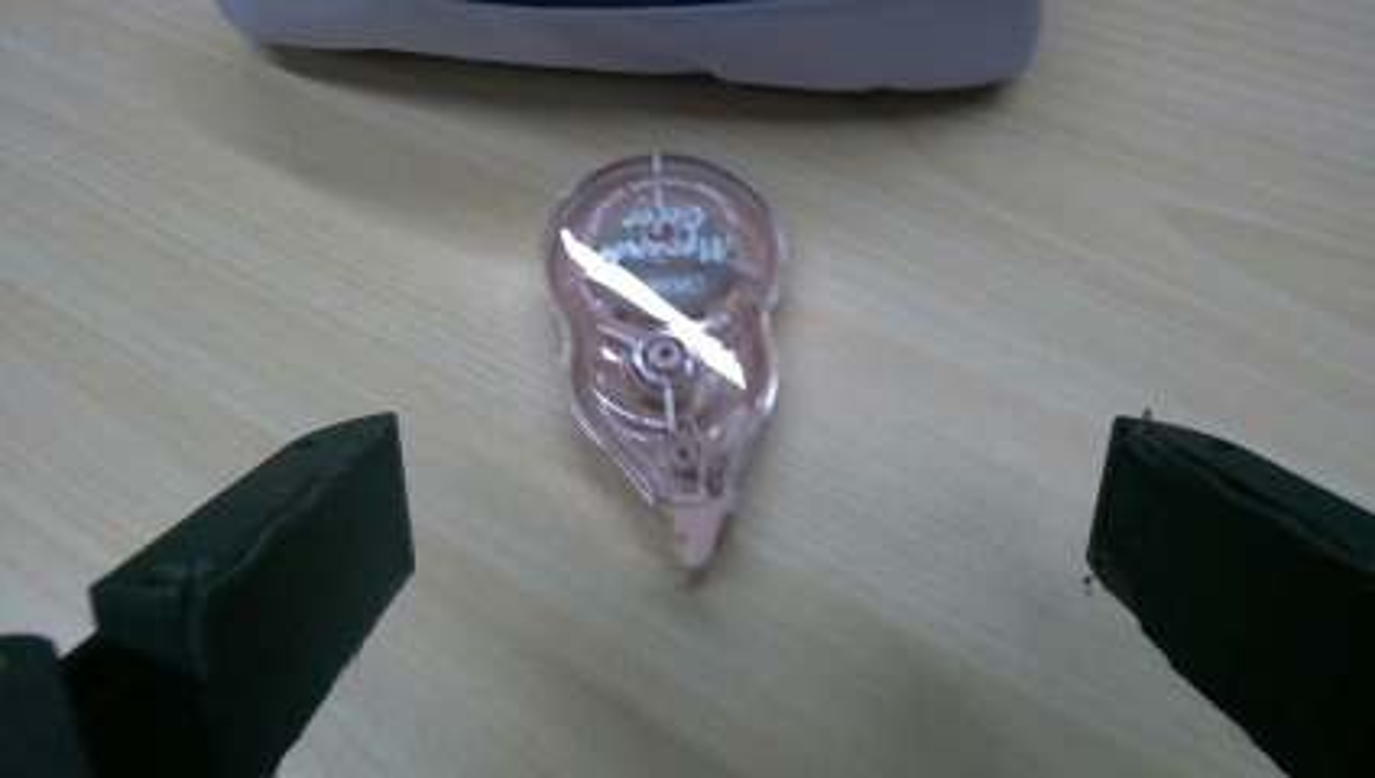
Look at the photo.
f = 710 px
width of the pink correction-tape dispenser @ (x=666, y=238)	4.5 cm
